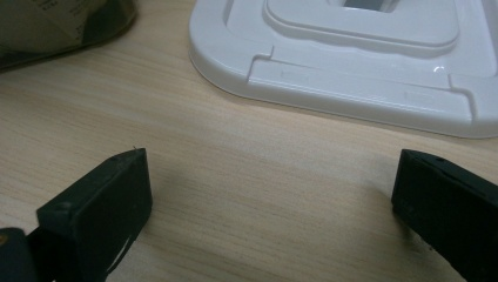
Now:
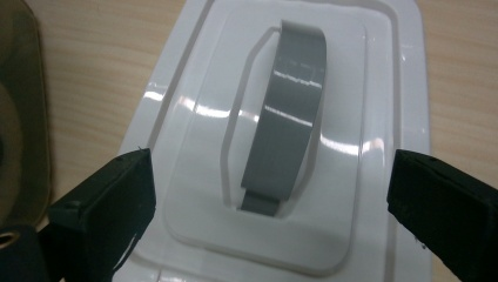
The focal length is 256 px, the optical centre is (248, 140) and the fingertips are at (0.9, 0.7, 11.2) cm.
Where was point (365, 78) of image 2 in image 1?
out of view
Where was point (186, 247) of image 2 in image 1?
[292, 40]
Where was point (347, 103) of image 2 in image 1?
out of view
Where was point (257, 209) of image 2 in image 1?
[362, 6]
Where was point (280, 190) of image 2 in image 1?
out of view
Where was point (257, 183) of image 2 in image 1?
out of view
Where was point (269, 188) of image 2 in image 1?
out of view
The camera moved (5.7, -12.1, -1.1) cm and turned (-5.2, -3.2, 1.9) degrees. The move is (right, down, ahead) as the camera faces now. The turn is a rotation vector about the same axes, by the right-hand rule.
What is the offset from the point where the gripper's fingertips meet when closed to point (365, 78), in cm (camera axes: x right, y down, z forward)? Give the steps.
Same point in image 1: out of view, so can't triangulate
Depth ~ 16.9 cm
Right of the camera = (x - centre x) * depth / focal length = (365 - 248) * 16.9 / 256 = 7.7 cm
Down from the camera = (y - centre y) * depth / focal length = (78 - 140) * 16.9 / 256 = -4.1 cm
From the fingertips = (right, down, depth) - fingertips = (7.7, -4.1, 16.9) - (0.9, 0.7, 11.2) = (6.8, -4.8, 5.7) cm
Would the fingertips close on that exact spot? no
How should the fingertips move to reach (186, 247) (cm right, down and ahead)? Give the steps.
Same point in image 1: (292, 40)
Lens distortion: small
Corrected for the turn = (292, 40) rotated by (5.2, 3.2, -1.9) degrees = (305, 9)
Disparity in y = 9 - 247 = -238 px
Pixels from centre = 9 - 140 = -131 px
Depth = (focal length * move down - pixels from centre * move ahead) / disparity = (256 * (-12.1) - (-131) * (-1.1)) / (-238) = (-3097.6 - 144.1) / (-238) = -3241.7 / (-238) = 13.6 cm
Right of the camera = (x - centre x) * depth / focal length = (186 - 248) * 13.6 / 256 = -3.3 cm
Down from the camera = (y - centre y) * depth / focal length = (247 - 140) * 13.6 / 256 = 5.7 cm
From the fingertips = (right, down, depth) - fingertips = (-3.3, 5.7, 13.6) - (0.9, 0.7, 11.2) = (-4.2, 5.0, 2.4) cm
Would the fingertips close on that exact spot? no
